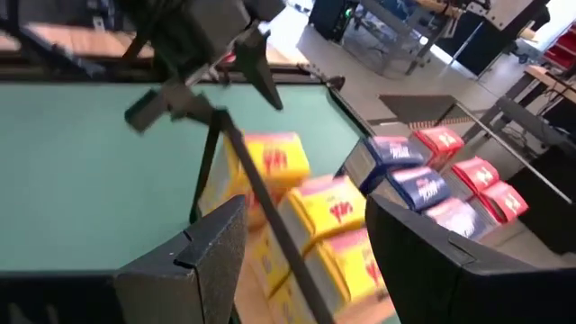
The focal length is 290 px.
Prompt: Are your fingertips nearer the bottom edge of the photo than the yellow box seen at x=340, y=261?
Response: No.

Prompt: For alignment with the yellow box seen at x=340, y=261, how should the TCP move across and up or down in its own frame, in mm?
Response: Go 26 millimeters right and 77 millimeters down.

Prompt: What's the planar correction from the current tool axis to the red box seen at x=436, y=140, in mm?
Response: You'd move 184 millimeters right and 53 millimeters down.

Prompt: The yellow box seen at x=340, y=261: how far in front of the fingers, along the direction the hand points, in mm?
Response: That'd be 64 millimeters.

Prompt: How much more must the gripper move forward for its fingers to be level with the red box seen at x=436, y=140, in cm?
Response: Around 26.4 centimeters forward.

